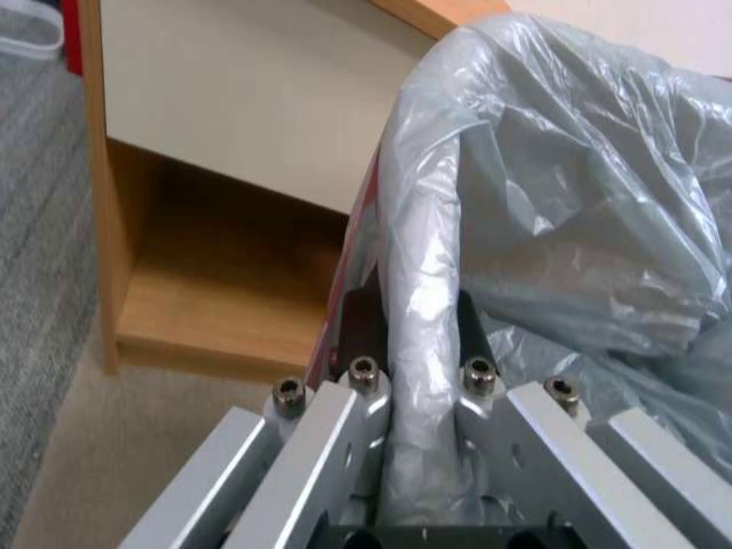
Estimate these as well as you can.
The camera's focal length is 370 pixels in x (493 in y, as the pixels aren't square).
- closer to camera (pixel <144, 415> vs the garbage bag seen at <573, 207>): the garbage bag seen at <573, 207>
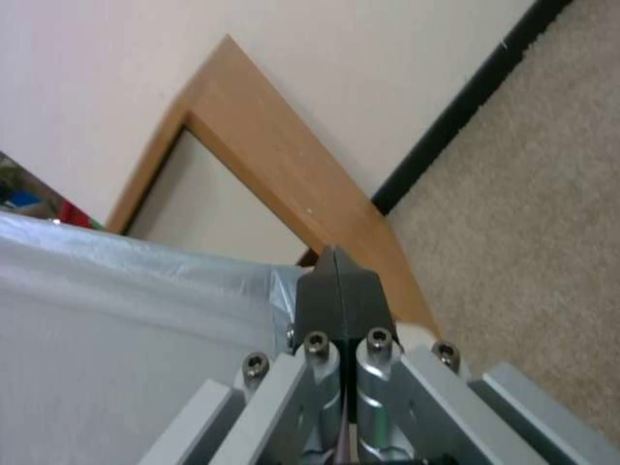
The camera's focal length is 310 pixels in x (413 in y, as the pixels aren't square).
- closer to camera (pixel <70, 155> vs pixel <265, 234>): pixel <265, 234>
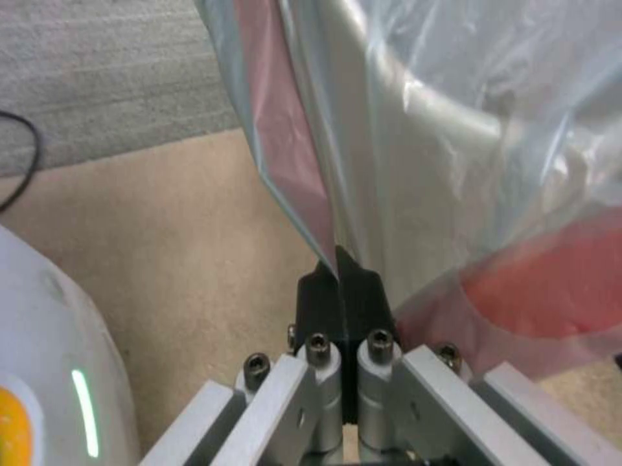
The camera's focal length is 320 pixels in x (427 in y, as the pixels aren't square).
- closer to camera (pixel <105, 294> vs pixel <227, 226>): pixel <105, 294>
